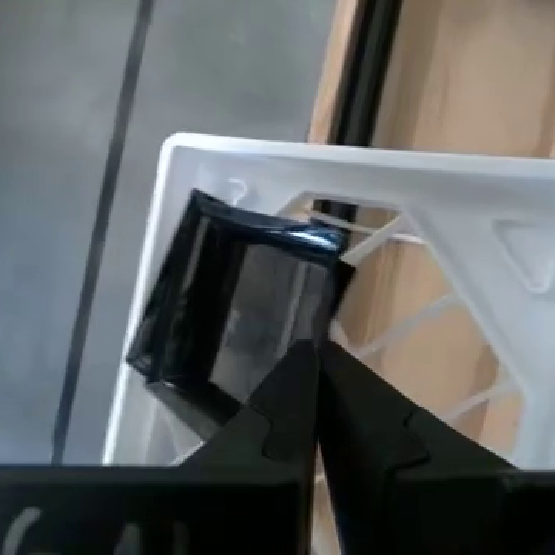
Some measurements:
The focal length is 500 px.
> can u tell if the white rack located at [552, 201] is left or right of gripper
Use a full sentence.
Horizontally, the white rack located at [552, 201] is offset from the gripper to the right.
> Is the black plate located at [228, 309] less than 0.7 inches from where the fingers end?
no
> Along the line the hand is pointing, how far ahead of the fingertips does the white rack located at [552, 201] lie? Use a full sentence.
The approach-axis offset between the TCP and the white rack located at [552, 201] is 0.009 meters.
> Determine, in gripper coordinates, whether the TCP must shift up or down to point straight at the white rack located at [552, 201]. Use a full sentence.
For pointing at the white rack located at [552, 201], the required vertical shift in the end effector's frame is up.
